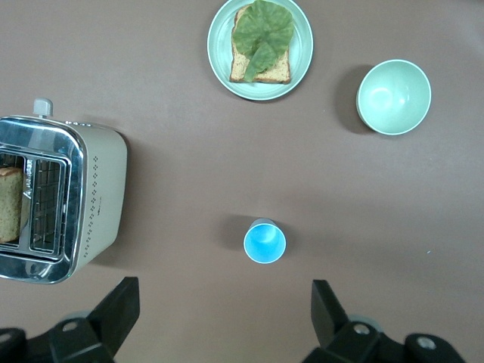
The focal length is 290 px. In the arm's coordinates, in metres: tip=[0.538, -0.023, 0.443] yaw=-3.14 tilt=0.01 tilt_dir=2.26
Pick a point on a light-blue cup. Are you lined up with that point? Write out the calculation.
Light-blue cup: pixel (265, 241)
Spot straight below the gripper: (237, 193)
Error right in the image ≈ 0.055 m
Error up in the image ≈ -0.100 m
Image right, in the arm's axes = (cos(yaw), sin(yaw)) = (cos(-3.14), sin(-3.14)) = (-1.000, -0.002)
Image up, in the arm's axes = (-sin(yaw), cos(yaw)) = (0.002, -1.000)
Move = error right · image right + error up · image up = 0.055 · (-1.000, -0.002) + (-0.100) · (0.002, -1.000) = (-0.055, 0.100) m
New position = tip + move = (0.538, -0.023) + (-0.055, 0.100) = (0.483, 0.077) m
Distance to move = √((-0.055)² + 0.100²) = 0.114 m
Lined up (within 0.02 m)? 0.114 ≥ 0.02, so no
